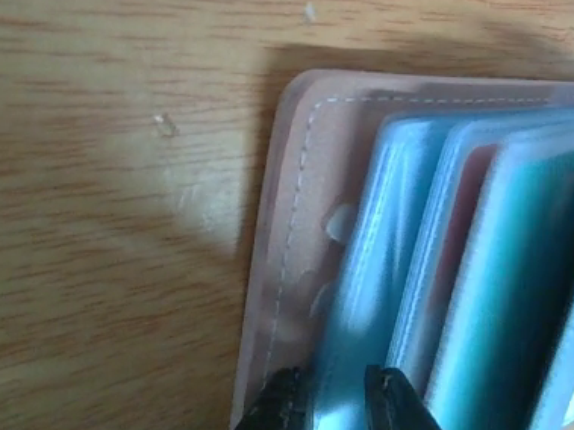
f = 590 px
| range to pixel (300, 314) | 9.1 cm. |
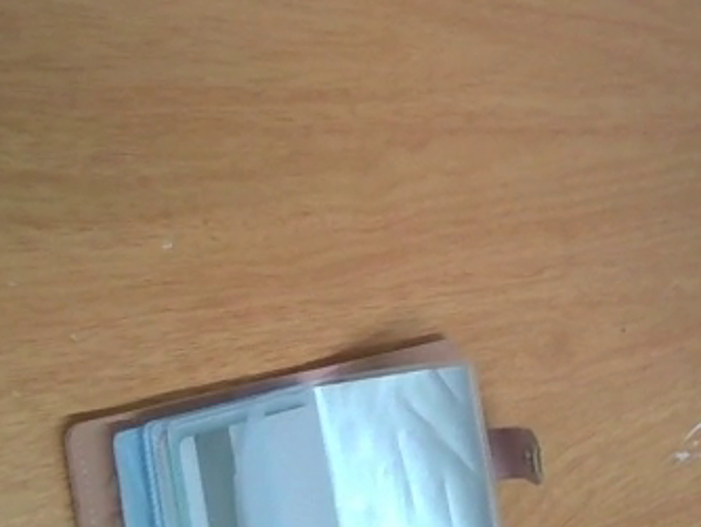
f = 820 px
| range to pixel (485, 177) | 36.7 cm. |
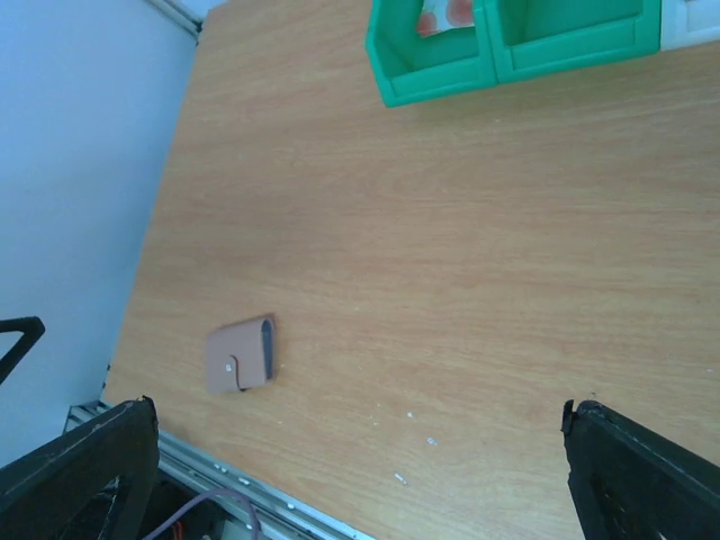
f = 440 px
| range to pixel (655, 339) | 30.9 cm. |
